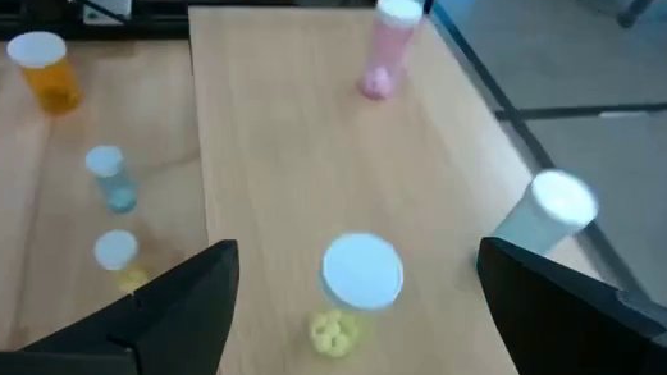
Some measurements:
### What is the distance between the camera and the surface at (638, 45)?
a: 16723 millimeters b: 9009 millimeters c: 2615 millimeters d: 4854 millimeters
c

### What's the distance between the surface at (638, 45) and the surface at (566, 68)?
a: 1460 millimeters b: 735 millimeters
b

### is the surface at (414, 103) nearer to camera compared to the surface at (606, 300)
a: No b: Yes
a

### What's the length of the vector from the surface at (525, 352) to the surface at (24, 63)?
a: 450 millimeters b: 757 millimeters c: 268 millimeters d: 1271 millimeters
a

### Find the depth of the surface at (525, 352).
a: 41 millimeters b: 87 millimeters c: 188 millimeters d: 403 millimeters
b

